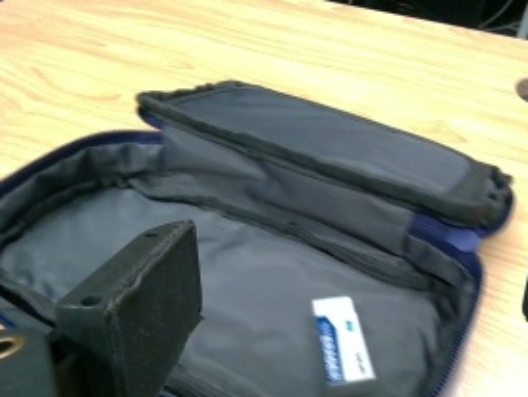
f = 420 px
I need to know whether the eraser is narrow enough for fingers that open to 0.041 metres. Is it?
Options: Yes | No
Yes
Please state whether the eraser is down or up from the pencil case at [345, 212] in the image frame.
Options: down | up
down
